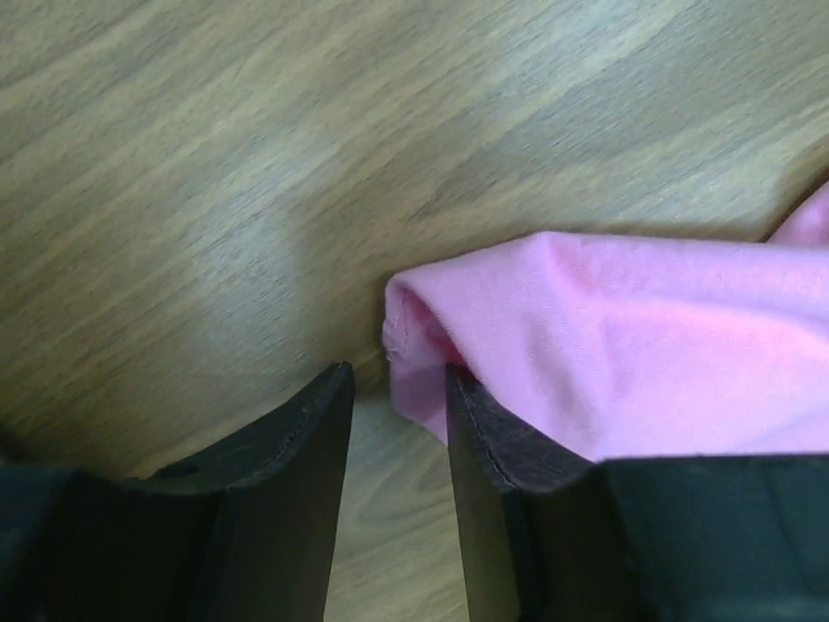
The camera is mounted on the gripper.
The fabric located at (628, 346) sits seven centimetres from the gripper's fingertips.
